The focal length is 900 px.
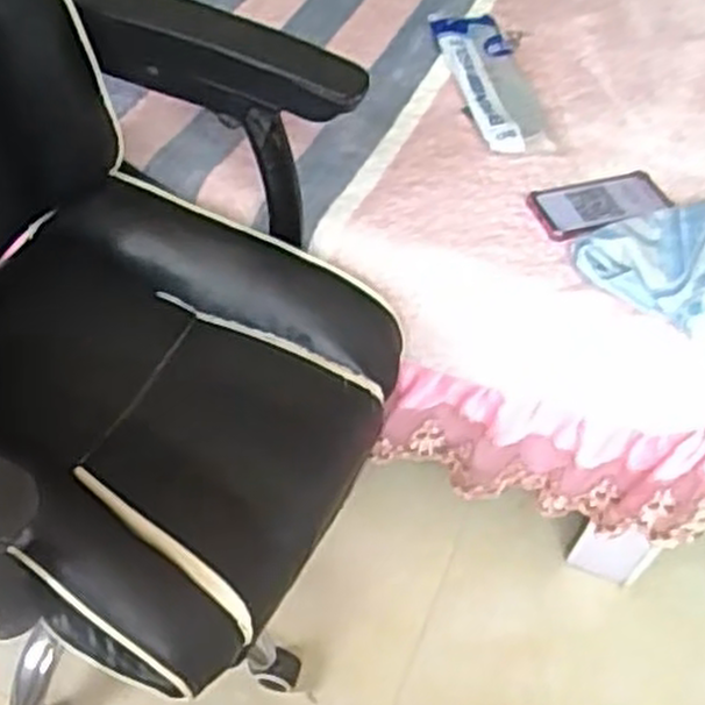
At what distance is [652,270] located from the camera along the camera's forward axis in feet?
3.40

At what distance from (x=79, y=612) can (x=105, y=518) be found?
110 millimetres

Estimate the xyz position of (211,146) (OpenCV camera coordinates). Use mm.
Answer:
(-180, -260, 1140)

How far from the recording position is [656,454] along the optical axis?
109.6cm

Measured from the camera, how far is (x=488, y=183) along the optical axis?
116.4 cm

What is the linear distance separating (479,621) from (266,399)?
545 mm

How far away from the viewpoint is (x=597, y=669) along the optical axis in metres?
1.22

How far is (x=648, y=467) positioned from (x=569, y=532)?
0.903ft

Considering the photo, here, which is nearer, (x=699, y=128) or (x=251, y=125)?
(x=251, y=125)

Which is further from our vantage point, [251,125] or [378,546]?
[378,546]

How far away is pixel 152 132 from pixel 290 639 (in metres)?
0.71

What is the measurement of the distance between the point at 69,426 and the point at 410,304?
433 mm

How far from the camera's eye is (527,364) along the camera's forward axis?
1.09 meters

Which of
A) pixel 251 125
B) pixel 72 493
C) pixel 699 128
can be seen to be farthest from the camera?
pixel 699 128

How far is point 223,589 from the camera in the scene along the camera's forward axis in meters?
0.78

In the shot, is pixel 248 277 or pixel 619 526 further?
pixel 619 526

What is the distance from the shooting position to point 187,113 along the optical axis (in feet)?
3.89

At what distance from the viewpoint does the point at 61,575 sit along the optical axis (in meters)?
0.72

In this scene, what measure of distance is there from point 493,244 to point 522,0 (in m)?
0.62

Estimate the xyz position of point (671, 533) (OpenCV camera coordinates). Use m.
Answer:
(0.387, 0.221, 1.110)

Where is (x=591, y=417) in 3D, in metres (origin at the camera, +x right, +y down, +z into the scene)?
(0.287, 0.079, 1.101)

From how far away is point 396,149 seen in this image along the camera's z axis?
3.944 ft

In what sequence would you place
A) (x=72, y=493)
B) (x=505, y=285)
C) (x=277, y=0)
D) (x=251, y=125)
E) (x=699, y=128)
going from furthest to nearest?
(x=277, y=0) > (x=699, y=128) > (x=505, y=285) > (x=251, y=125) > (x=72, y=493)
